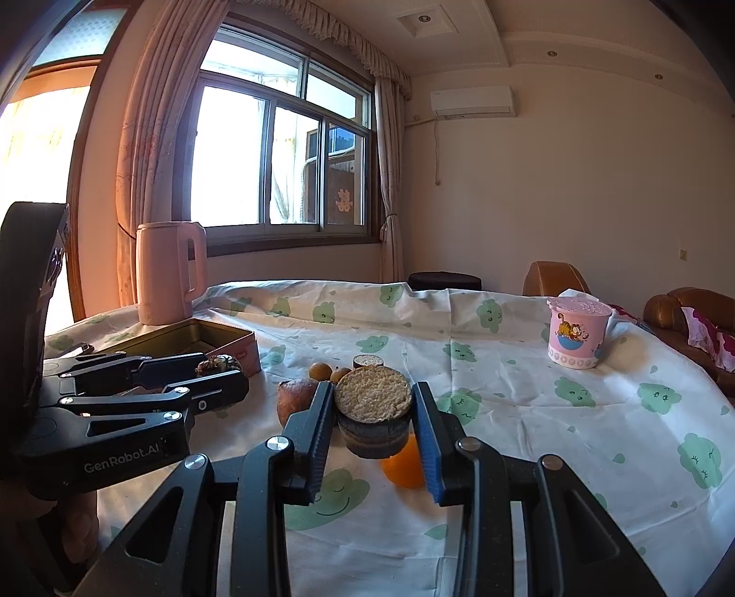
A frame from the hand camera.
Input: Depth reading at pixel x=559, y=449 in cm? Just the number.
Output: 17.4
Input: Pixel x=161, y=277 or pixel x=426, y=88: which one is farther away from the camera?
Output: pixel x=426, y=88
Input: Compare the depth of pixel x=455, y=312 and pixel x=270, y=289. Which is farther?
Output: pixel x=270, y=289
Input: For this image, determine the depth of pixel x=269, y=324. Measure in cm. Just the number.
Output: 47.3
